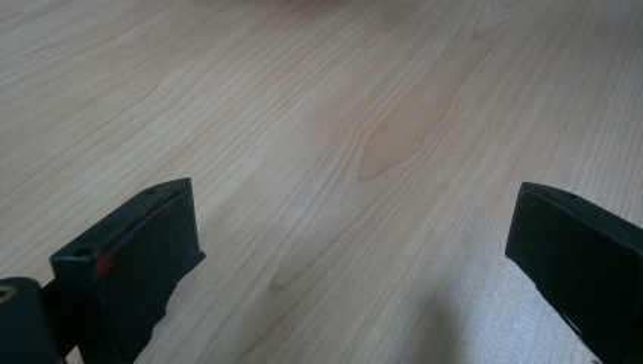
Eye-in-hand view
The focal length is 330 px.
Report the depth value at the table @ <319, 114>. In cm, please. Return JSON. -> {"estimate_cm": 16.9}
Report the depth value at point <281, 96>. In cm, please. Return JSON. -> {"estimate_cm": 17.8}
Report the depth value at point <376, 81>. In cm, please. Return JSON. -> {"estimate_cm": 18.2}
